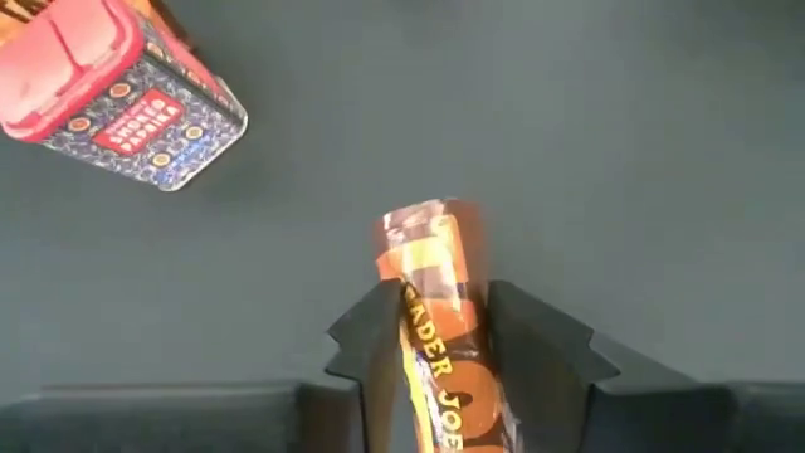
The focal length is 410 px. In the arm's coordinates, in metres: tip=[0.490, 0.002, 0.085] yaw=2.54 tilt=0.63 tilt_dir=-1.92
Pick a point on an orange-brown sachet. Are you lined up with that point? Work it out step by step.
Orange-brown sachet: at (429, 233)
Where the gripper would land if it went straight down: (444, 296)
Offset right in the picture ≈ -0.002 m
Offset up in the picture ≈ 0.016 m
Picture right, in the arm's axes = (cos(yaw), sin(yaw)) = (cos(2.54), sin(2.54)) = (-0.824, 0.566)
Picture up, in the arm's axes = (-sin(yaw), cos(yaw)) = (-0.566, -0.824)
Move = offset right × picture right + offset up × picture up = -0.002 × (-0.824, 0.566) + 0.016 × (-0.566, -0.824) = (-0.007, -0.014) m
Target = tip + move = (0.490, 0.002) + (-0.007, -0.014) = (0.483, -0.012) m
Distance to move = √((-0.007)² + (-0.014)²) = 0.016 m
Lined up (within 0.02 m)? 0.016 < 0.02, so yes
